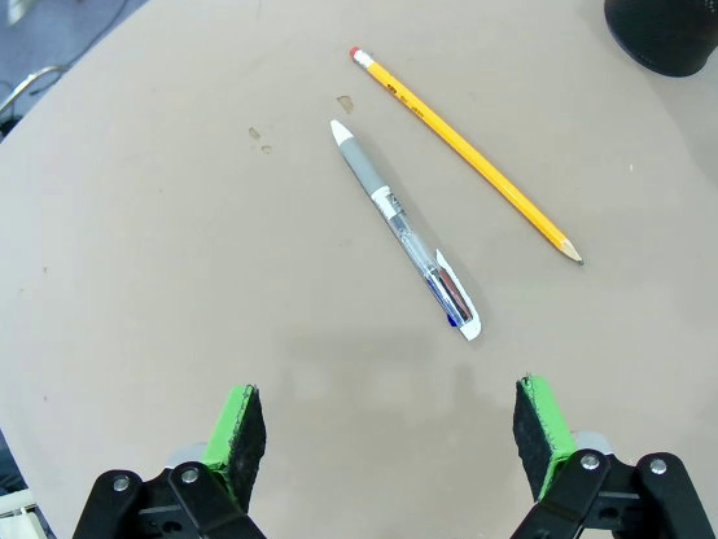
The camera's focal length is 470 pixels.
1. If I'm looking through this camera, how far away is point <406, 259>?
24.8 cm.
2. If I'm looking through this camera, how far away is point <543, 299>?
23.2 cm.
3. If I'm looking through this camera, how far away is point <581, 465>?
8.9 cm.
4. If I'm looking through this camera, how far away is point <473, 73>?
25.3 cm.
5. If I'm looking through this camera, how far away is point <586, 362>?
22.4 cm.
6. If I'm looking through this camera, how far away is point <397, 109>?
25.9 cm.
